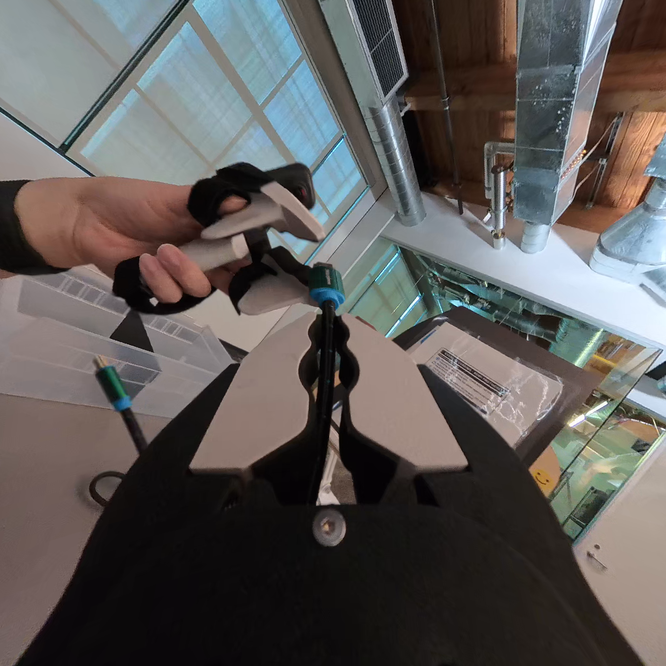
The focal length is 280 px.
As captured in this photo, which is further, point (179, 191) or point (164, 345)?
point (164, 345)

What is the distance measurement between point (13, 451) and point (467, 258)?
3373 mm

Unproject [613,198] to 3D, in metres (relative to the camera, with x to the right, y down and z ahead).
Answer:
(2.466, -1.184, 2.454)

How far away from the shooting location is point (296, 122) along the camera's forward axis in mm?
2779

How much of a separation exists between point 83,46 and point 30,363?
8.837 ft

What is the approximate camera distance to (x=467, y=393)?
44.9 cm

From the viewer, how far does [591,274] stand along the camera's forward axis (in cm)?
239.5

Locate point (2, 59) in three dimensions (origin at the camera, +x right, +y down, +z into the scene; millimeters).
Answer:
(-1916, -1582, 1618)

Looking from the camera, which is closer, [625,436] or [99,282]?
[99,282]

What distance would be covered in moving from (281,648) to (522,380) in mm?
502

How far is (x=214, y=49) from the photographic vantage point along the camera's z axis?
7.043 ft

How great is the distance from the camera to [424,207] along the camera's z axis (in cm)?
338.5

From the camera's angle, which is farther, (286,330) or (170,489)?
(286,330)

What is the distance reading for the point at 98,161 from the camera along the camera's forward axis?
2.06 meters

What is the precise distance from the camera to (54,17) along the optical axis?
5.431 feet

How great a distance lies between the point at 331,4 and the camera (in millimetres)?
1834

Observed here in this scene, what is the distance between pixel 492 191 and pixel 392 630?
2.92m

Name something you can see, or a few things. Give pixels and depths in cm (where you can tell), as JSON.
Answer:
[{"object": "white table", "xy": [43, 468], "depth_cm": 25.9}, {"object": "blue ring", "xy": [327, 297]}]
